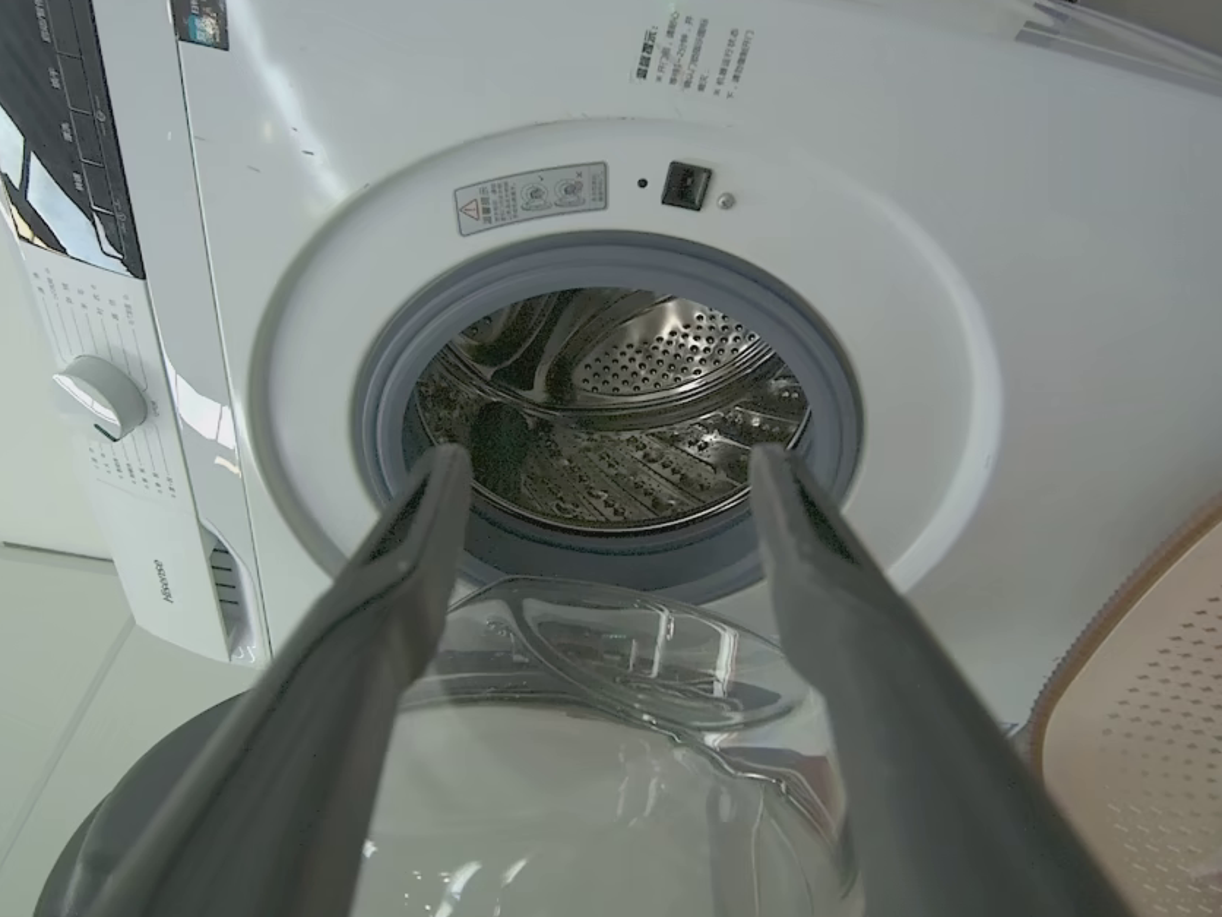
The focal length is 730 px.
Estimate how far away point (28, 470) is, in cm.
134.5
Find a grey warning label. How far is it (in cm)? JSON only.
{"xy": [548, 192], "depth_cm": 37.8}
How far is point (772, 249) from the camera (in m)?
0.397
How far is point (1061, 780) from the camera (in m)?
0.500
